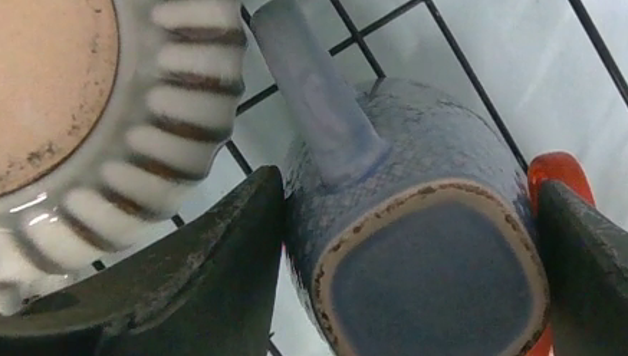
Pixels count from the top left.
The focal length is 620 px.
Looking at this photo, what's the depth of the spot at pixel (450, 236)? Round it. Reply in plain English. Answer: 11 cm from the camera.
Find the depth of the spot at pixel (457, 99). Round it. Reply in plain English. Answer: Roughly 23 cm.
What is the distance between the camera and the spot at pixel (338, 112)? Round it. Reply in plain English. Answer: Close to 12 cm.
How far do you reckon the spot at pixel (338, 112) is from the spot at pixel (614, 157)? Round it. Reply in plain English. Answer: It's about 16 cm.
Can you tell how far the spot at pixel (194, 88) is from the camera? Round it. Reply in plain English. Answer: Estimated at 13 cm.
